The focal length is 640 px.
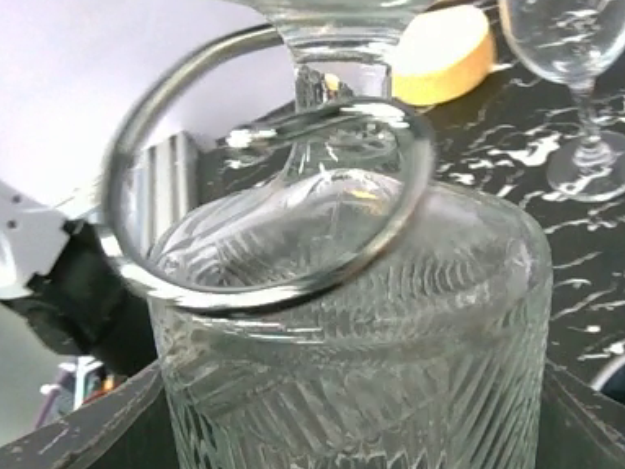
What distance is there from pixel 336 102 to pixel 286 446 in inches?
1.95

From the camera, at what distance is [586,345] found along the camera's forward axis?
397 millimetres

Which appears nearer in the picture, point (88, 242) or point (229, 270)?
point (229, 270)

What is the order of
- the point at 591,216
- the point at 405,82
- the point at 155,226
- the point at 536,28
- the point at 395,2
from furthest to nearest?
the point at 155,226, the point at 405,82, the point at 591,216, the point at 536,28, the point at 395,2

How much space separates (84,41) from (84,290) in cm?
34.3

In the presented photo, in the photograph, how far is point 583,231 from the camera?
17.79 inches

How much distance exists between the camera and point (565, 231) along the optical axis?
45.9cm

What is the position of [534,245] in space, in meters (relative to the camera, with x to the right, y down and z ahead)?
(0.034, 0.002, 0.096)

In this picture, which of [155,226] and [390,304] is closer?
[390,304]

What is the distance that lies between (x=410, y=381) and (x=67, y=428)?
5.2 cm

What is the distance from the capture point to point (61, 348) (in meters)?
0.51

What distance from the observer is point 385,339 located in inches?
3.30

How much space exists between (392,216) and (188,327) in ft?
0.11

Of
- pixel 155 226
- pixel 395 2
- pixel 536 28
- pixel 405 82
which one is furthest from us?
pixel 155 226

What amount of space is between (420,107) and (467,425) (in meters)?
0.56

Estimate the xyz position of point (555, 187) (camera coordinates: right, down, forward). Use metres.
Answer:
(0.190, -0.037, 0.487)

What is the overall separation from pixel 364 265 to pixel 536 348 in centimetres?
3.4

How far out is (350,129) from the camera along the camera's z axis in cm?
9.5

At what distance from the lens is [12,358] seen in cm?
67.4

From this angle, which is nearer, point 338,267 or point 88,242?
point 338,267

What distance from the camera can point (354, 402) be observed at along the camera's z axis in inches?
3.39

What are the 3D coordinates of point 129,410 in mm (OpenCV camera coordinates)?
(-29, 28, 104)

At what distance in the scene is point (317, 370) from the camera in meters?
0.09
